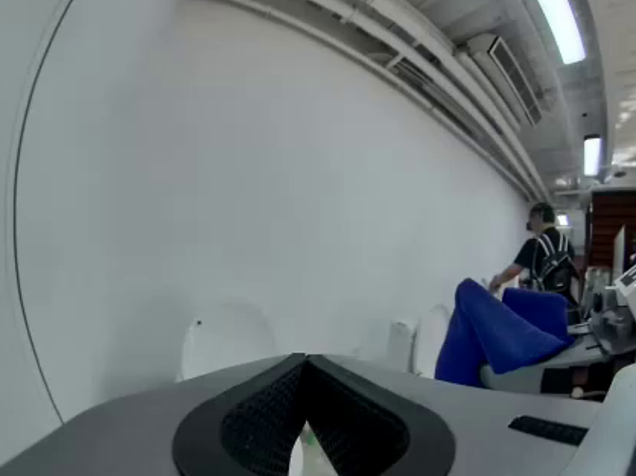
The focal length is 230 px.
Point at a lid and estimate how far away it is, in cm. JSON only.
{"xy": [227, 341], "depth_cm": 88.9}
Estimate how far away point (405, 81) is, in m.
1.656
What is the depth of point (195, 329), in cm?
82.8
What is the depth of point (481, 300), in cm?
14.3
